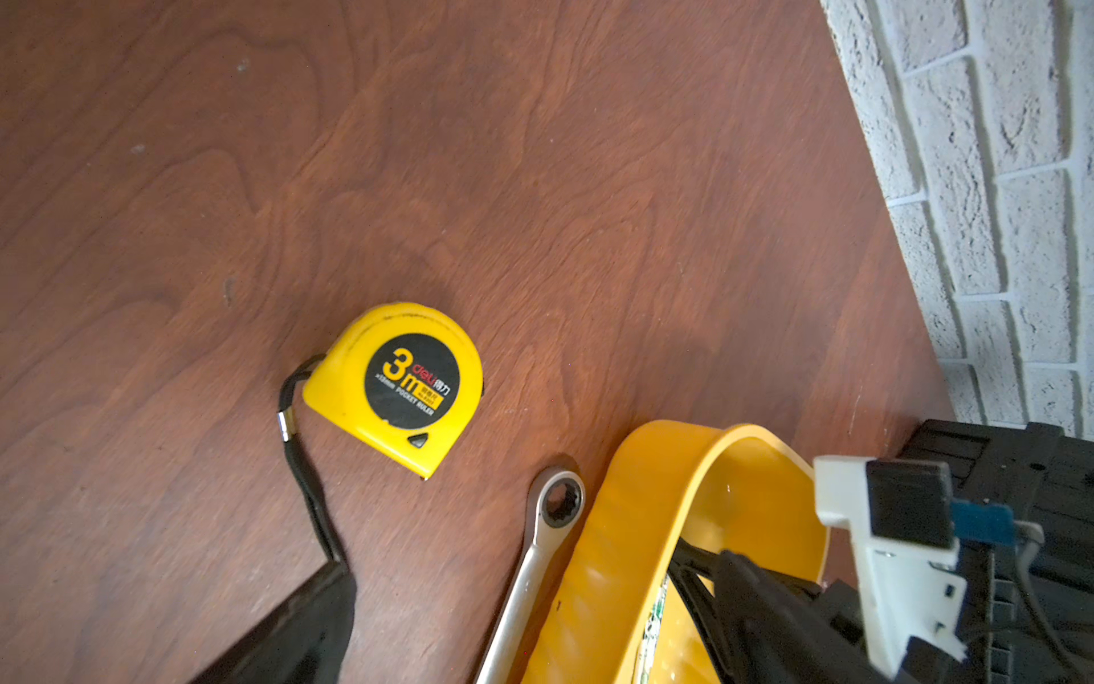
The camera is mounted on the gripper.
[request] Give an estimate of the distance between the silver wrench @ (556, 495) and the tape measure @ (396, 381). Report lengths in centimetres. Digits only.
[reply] 11.6
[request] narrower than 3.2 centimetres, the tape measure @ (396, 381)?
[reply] No.
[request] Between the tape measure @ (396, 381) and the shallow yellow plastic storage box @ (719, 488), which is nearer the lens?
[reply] tape measure
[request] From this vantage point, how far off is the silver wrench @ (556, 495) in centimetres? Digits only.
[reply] 21.4
